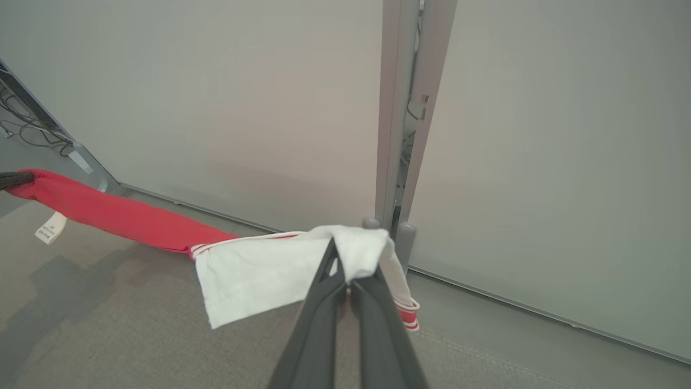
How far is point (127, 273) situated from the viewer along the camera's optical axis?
348mm

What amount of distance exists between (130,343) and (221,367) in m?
0.112

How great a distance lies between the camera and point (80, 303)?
31.8cm

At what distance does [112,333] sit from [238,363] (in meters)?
0.157

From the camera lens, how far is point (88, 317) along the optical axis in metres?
0.305

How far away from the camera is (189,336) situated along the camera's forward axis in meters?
0.288

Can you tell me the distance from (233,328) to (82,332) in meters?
0.178

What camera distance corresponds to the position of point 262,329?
0.972 feet

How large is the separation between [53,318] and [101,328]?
0.072 metres

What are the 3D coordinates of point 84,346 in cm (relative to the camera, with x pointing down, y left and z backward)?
(14.6, 28.9, -28.1)

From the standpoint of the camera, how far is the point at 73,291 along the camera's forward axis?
330 millimetres

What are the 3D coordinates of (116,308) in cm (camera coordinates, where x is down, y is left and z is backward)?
(11.3, 27.5, -31.2)

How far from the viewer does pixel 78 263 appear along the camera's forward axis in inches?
14.19

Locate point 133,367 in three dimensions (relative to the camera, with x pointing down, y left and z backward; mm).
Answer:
(158, 219, -267)

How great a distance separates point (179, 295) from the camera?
1.065 feet

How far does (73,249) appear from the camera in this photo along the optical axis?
379 millimetres
